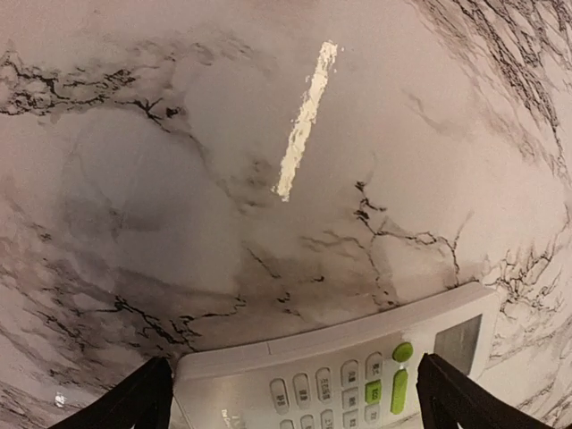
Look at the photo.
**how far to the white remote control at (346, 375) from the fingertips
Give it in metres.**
Estimated at 0.018 metres.

